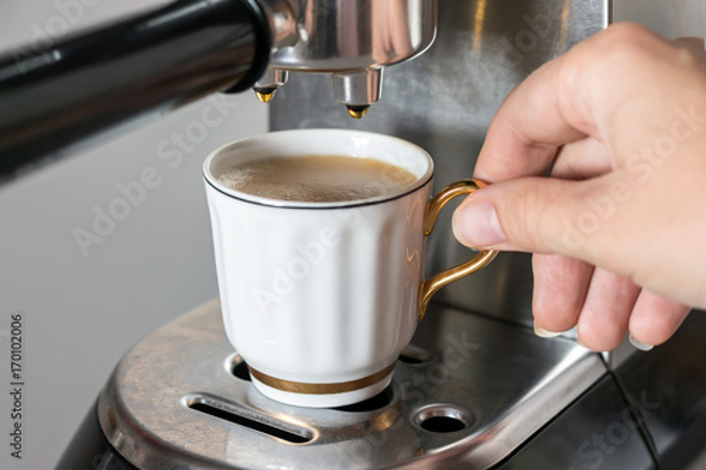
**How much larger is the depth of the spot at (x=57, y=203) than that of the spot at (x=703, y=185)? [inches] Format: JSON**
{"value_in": 7.8}

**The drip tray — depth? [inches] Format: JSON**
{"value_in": 14.3}

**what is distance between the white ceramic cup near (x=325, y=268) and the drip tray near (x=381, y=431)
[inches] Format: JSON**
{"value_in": 2.0}

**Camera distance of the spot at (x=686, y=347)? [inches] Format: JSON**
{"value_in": 16.2}

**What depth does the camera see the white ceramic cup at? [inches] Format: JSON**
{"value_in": 13.7}

